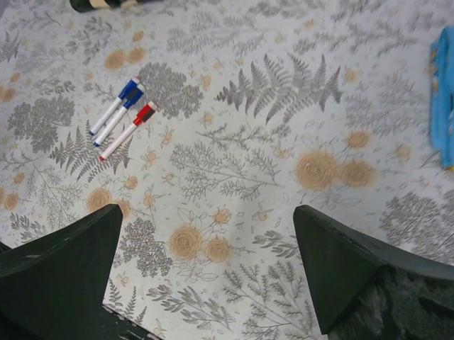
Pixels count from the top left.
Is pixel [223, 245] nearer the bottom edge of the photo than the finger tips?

Yes.

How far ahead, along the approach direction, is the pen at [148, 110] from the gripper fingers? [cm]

26.4 cm.

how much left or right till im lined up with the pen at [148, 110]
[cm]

Left by 8.4 cm.

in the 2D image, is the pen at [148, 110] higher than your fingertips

Yes.

